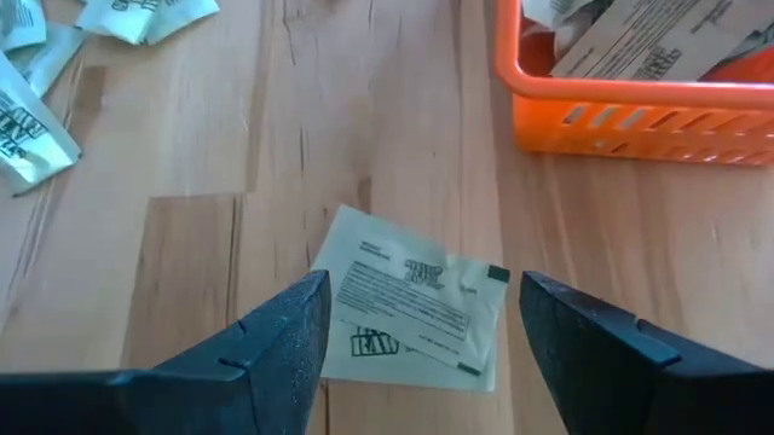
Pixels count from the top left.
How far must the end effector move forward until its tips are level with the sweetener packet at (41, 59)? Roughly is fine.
around 9 cm

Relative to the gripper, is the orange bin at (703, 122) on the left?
no

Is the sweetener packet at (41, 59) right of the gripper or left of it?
left

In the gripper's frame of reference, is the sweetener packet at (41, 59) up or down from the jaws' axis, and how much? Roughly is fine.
up by 6 cm

